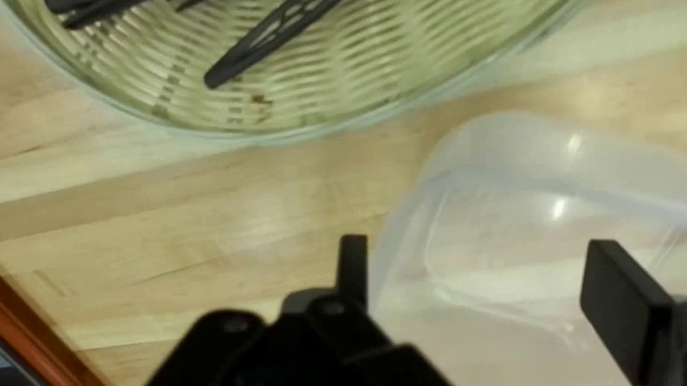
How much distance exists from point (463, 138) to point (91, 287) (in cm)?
26.2

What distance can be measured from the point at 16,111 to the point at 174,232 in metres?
0.101

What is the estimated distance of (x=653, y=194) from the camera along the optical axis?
275 millimetres

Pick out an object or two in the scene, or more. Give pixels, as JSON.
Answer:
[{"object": "clear tub", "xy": [503, 144]}]

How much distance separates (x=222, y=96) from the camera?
243 mm

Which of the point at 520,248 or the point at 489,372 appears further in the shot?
the point at 489,372

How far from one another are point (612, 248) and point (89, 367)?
0.412m

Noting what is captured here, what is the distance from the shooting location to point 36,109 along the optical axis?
0.313 meters

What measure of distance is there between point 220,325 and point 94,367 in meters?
0.389

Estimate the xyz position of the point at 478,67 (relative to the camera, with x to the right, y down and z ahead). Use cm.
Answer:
(4.7, -4.4, 20.5)

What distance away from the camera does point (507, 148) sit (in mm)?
276

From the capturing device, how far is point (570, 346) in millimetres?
350

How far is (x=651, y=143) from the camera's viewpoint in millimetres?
263

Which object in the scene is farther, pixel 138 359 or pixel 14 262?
pixel 138 359

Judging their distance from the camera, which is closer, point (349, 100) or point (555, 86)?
point (349, 100)

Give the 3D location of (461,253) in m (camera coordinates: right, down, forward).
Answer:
(0.064, 0.033, 0.321)

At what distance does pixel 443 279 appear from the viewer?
1.097 ft

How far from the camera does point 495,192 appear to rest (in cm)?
29.3
